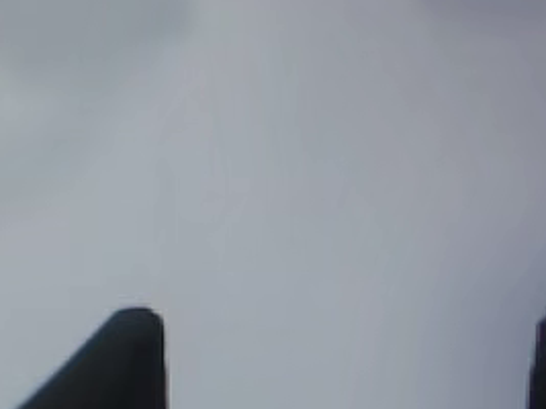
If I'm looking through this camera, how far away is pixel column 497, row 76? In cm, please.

23.4 cm.

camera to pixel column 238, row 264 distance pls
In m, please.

0.239 m.

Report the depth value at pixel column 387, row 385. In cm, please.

25.3 cm.

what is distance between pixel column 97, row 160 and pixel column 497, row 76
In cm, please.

9.5 cm.

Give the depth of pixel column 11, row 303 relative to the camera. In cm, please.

23.5 cm.

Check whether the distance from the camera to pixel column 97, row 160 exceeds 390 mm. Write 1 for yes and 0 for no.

0

